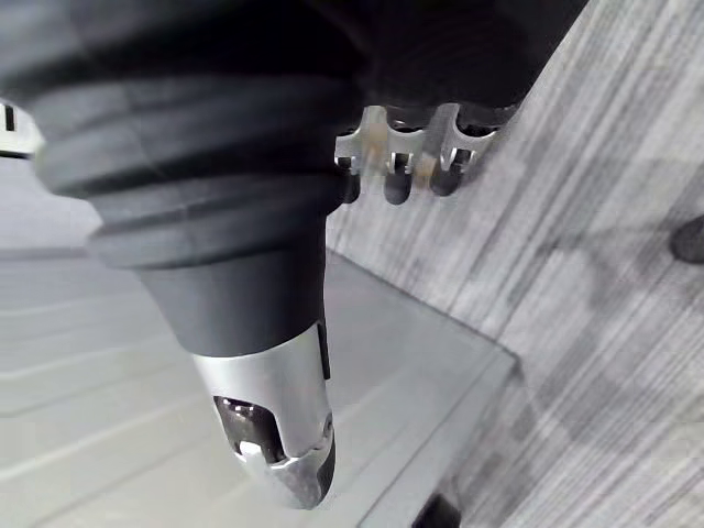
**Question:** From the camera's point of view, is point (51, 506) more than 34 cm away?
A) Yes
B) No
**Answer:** B

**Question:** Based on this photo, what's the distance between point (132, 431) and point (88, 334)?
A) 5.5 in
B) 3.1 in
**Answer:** A

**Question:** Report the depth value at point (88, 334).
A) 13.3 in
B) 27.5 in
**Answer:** A

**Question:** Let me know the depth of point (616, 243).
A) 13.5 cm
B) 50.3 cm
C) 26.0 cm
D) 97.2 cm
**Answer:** B

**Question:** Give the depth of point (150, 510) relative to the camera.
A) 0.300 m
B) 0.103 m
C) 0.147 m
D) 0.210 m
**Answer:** D

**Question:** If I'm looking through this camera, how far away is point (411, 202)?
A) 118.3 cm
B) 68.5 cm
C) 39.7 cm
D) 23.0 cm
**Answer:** B

